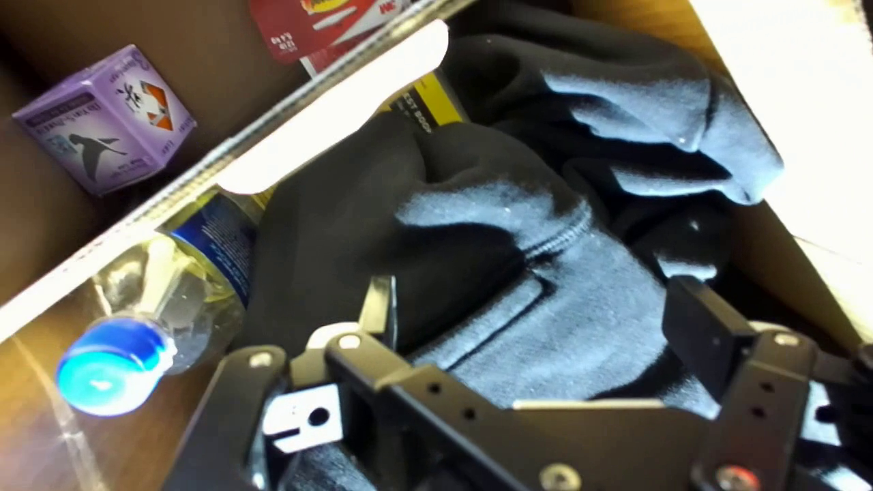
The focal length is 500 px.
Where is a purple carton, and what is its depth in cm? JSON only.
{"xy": [106, 119], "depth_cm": 29.7}
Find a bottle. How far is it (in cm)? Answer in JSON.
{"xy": [187, 301], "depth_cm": 22.0}
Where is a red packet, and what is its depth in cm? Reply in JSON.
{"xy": [307, 27], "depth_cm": 33.9}
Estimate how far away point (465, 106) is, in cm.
30.7
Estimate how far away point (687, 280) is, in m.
0.151
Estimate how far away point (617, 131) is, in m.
0.244
